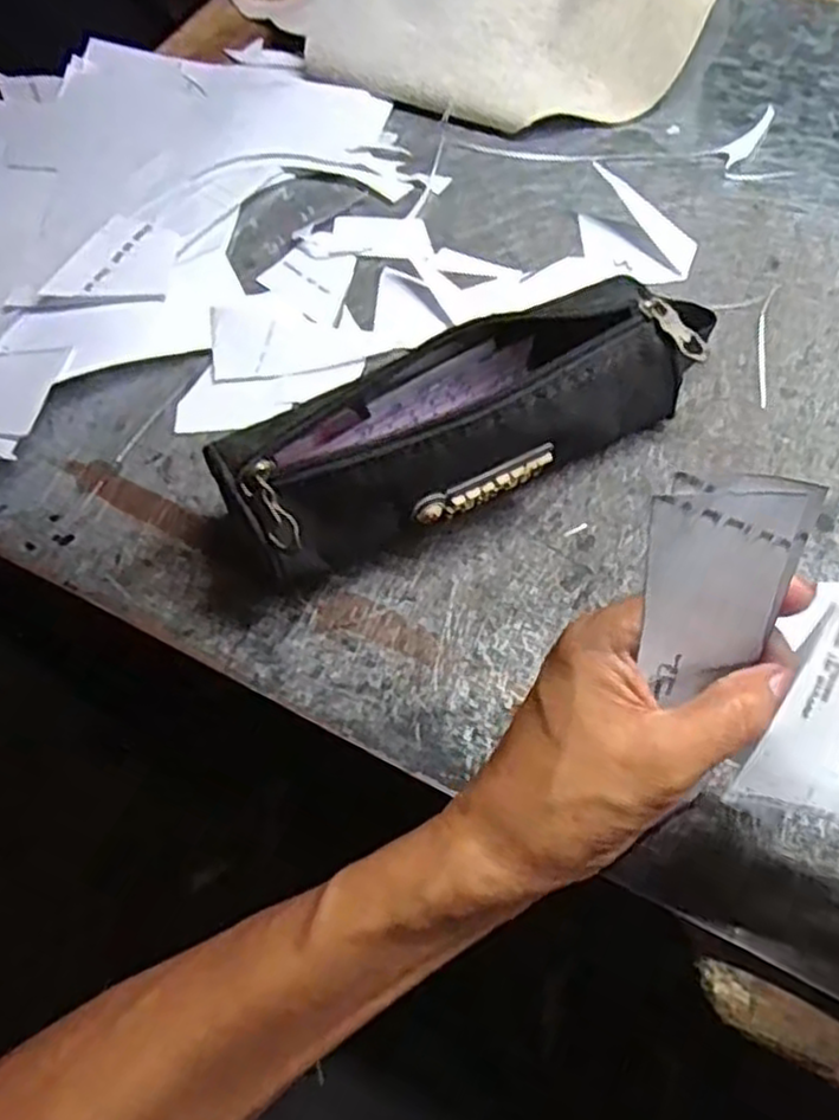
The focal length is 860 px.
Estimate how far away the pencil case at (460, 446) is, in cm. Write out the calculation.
Edges: (237, 525), (708, 309)
Physical size ~ 24.0 cm
Size in pixels = sqrt((708 - 237)**2 + (525 - 309)**2) = 518 px
Distance from the camera = focal length * physical size / size in pixels = 860 * 24.0 / 518 = 39.8 cm
